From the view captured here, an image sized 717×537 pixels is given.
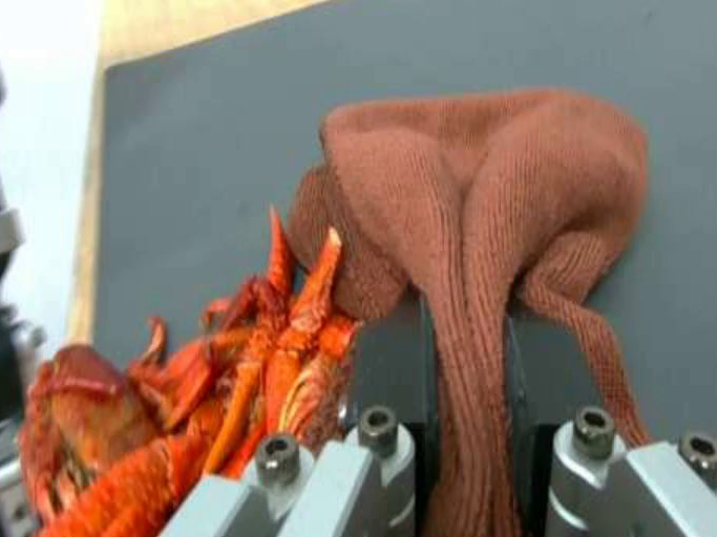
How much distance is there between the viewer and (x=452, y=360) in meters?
0.11

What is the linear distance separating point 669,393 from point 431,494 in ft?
0.32

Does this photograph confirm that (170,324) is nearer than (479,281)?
No

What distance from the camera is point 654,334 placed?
0.17 m

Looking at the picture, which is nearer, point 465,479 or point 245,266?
point 465,479

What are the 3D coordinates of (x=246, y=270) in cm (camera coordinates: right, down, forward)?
(-4.6, 0.1, 21.8)

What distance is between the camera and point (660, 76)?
0.27 m

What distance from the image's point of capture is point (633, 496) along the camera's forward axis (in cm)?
6.9

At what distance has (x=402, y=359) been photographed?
103mm

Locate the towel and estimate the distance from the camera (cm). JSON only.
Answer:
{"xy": [481, 188], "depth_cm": 13.9}

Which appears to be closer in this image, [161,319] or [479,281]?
[479,281]

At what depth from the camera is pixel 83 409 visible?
153mm

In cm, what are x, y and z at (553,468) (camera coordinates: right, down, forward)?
(3.3, 2.6, 8.3)

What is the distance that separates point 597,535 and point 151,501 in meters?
0.10

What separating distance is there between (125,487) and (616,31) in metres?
0.33

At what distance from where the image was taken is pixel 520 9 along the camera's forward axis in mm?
359

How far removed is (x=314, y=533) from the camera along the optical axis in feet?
0.22

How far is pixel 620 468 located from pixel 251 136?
0.837 feet
